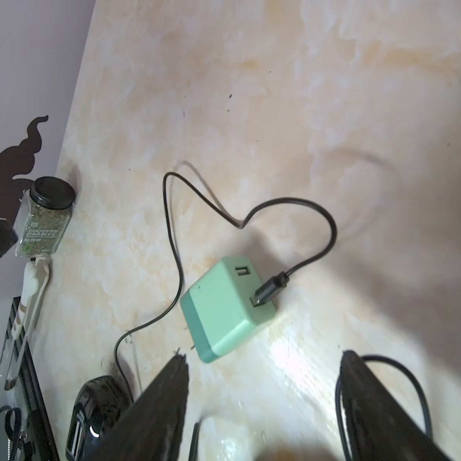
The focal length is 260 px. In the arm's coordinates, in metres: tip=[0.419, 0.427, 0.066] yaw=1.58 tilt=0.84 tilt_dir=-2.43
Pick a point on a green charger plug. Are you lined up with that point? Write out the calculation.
Green charger plug: at (228, 307)
Going straight down, the gripper lands at: (319, 338)
Offset right in the picture ≈ -0.040 m
Offset up in the picture ≈ 0.014 m
Picture right, in the arm's axes = (cos(yaw), sin(yaw)) = (cos(1.58), sin(1.58)) = (-0.009, 1.000)
Picture up, in the arm's axes = (-sin(yaw), cos(yaw)) = (-1.000, -0.009)
Move = offset right * picture right + offset up * picture up = -0.040 * (-0.009, 1.000) + 0.014 * (-1.000, -0.009) = (-0.014, -0.040) m
Goal = tip + move = (0.419, 0.427) + (-0.014, -0.040) = (0.405, 0.387) m
Length of the move = sqrt((-0.014)^2 + (-0.040)^2) = 0.042 m
Lined up (within 0.02 m)? 0.042 >= 0.02, so no
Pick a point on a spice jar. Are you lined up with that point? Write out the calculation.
Spice jar: at (41, 224)
Going straight down, the gripper lands at: (319, 338)
Offset right in the picture ≈ -0.357 m
Offset up in the picture ≈ 0.077 m
Picture right, in the arm's axes = (cos(yaw), sin(yaw)) = (cos(1.58), sin(1.58)) = (-0.009, 1.000)
Picture up, in the arm's axes = (-sin(yaw), cos(yaw)) = (-1.000, -0.009)
Move = offset right * picture right + offset up * picture up = -0.357 * (-0.009, 1.000) + 0.077 * (-1.000, -0.009) = (-0.074, -0.358) m
Goal = tip + move = (0.419, 0.427) + (-0.074, -0.358) = (0.345, 0.069) m
Length of the move = sqrt((-0.074)^2 + (-0.358)^2) = 0.366 m
Lined up (within 0.02 m)? 0.366 >= 0.02, so no
